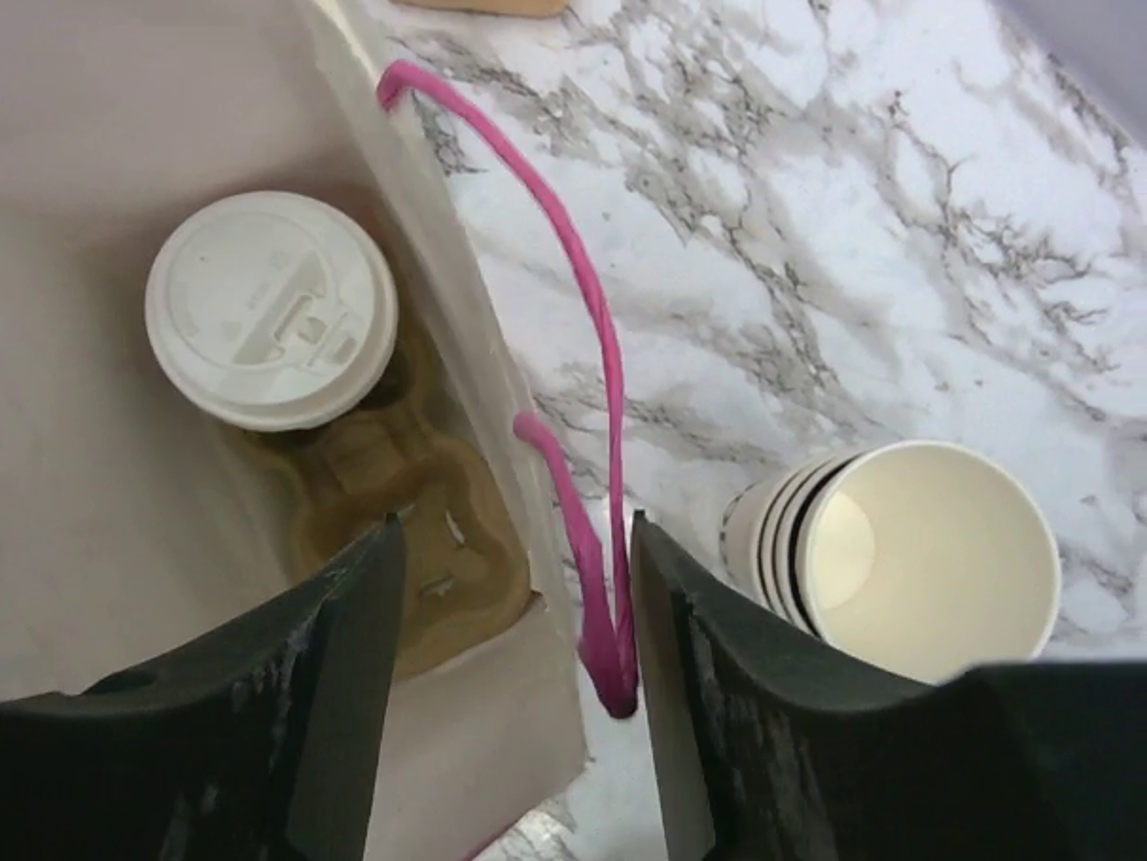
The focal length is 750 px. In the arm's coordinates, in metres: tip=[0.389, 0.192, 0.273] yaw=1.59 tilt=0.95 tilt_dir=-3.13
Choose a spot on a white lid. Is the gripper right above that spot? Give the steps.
White lid: pixel (269, 290)
Spot straight below the gripper: (528, 516)
Error right in the picture: about -0.092 m
Error up in the picture: about 0.085 m
Picture right, in the arm's axes = (cos(yaw), sin(yaw)) = (cos(1.59), sin(1.59)) = (-0.019, 1.000)
Picture up, in the arm's axes = (-sin(yaw), cos(yaw)) = (-1.000, -0.019)
Move = error right * picture right + error up * picture up = -0.092 * (-0.019, 1.000) + 0.085 * (-1.000, -0.019) = (-0.083, -0.094) m
New position = tip + move = (0.389, 0.192) + (-0.083, -0.094) = (0.306, 0.098) m
Distance to move = sqrt((-0.083)^2 + (-0.094)^2) = 0.125 m
Lined up (within 0.02 m)? 0.125 >= 0.02, so no
